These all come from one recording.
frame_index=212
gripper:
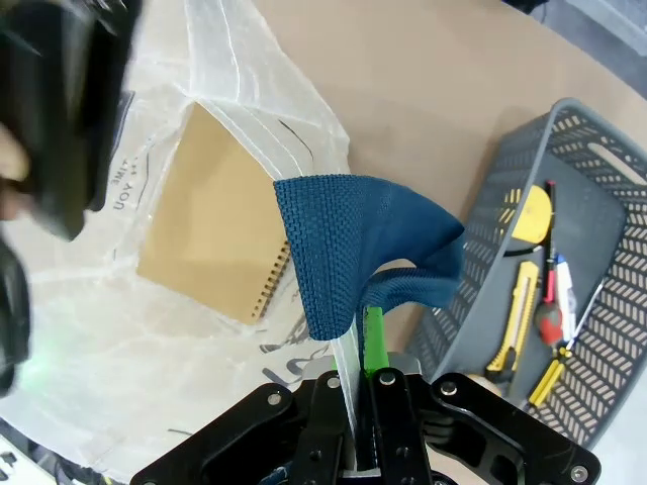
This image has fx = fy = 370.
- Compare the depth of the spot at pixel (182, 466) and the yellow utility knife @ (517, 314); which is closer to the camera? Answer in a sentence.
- The spot at pixel (182, 466) is the nearer one.
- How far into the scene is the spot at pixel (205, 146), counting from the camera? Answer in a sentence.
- The depth is 35.3 cm.
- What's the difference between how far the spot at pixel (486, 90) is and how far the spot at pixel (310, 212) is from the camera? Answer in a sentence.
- Depth difference is 25.1 cm.
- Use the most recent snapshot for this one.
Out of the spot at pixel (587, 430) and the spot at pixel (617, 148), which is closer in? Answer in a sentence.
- The spot at pixel (617, 148) is closest.
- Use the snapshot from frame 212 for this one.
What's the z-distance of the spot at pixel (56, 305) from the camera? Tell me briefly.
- About 38.8 cm from the camera.
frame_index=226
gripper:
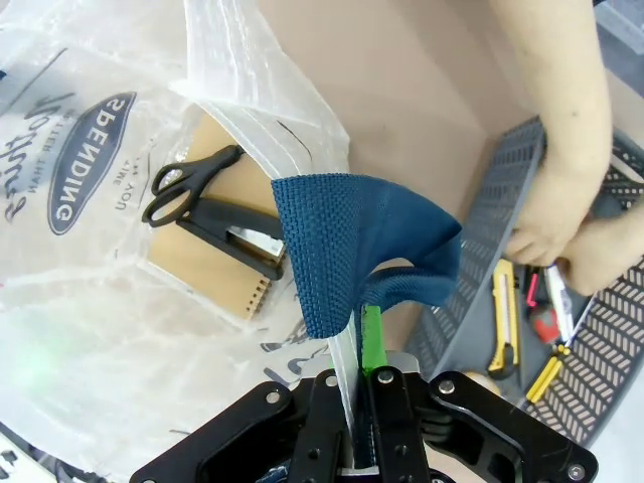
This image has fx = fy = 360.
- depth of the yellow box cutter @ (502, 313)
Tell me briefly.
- Depth: 36.6 cm.
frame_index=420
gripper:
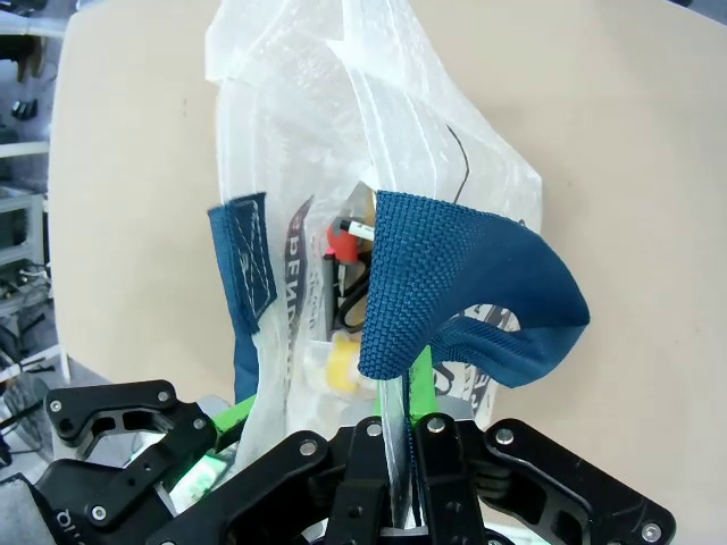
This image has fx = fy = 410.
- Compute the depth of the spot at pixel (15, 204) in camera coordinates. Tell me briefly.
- Roughly 166.5 cm.
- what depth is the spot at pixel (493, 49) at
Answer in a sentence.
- The spot at pixel (493, 49) sits about 31.0 cm away.
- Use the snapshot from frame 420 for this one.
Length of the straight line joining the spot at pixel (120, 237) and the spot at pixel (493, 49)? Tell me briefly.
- Best guess: 49.5 cm.
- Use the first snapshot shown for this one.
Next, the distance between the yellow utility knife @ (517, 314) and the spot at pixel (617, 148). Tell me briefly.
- Estimated: 21.2 cm.
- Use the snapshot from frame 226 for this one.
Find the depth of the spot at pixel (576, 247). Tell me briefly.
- Roughly 28.2 cm from the viewpoint.
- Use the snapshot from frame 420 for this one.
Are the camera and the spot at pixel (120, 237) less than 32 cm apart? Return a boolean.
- False
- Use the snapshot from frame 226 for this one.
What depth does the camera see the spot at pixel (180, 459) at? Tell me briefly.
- Approximately 7.7 cm.
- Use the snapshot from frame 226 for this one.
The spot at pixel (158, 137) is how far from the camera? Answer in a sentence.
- The camera is 35.8 cm from the spot at pixel (158, 137).
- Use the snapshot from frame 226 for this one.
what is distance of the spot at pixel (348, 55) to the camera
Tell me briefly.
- Approximately 34.3 cm.
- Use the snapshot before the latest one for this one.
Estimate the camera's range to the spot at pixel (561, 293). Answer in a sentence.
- The camera is 34.7 cm from the spot at pixel (561, 293).
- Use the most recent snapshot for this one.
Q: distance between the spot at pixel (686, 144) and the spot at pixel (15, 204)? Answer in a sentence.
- The distance is about 264.1 cm.
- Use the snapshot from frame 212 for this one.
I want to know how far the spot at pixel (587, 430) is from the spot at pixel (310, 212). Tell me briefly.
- Estimated: 39.0 cm.
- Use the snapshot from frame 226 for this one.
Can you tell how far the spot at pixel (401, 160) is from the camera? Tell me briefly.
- 36.0 cm, roughly.
